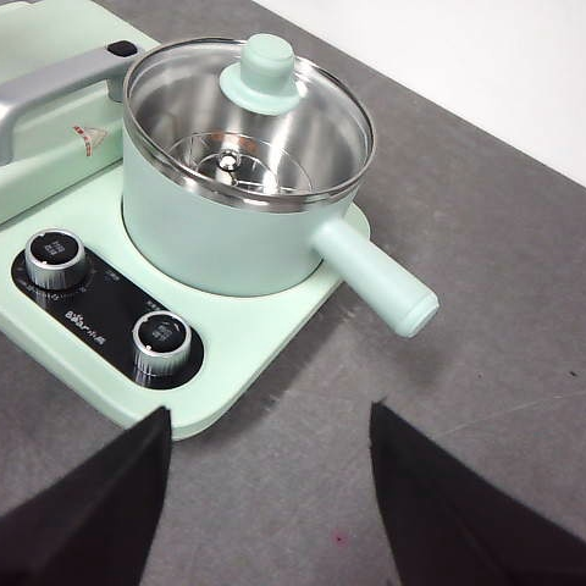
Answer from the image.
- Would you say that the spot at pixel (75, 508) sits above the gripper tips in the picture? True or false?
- False
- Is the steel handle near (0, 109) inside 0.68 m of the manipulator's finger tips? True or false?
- True
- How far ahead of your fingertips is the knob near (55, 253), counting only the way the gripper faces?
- 0.209 m
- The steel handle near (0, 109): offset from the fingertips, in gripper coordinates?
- Left 0.157 m, then up 0.054 m, then forward 0.235 m
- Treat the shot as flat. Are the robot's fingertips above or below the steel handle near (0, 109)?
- Below
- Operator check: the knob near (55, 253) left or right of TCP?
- Left
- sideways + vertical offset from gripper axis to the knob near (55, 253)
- Left 0.127 m, then down 0.025 m
